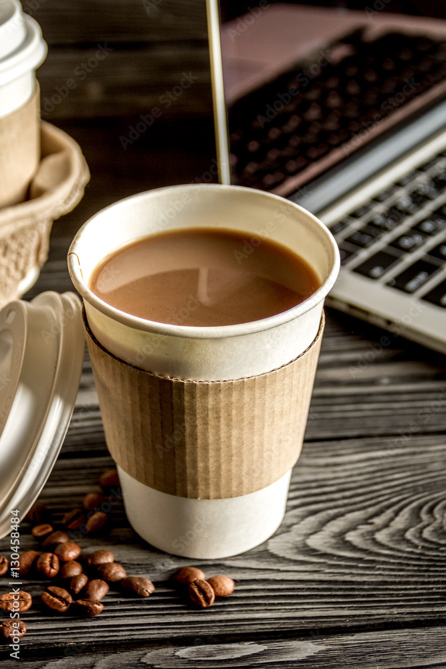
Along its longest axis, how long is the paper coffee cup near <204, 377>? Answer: Roughly 12.0 cm
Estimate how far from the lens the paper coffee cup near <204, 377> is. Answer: Roughly 30.0 cm
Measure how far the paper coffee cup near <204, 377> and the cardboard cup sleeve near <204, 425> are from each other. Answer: Roughly 1.8 cm
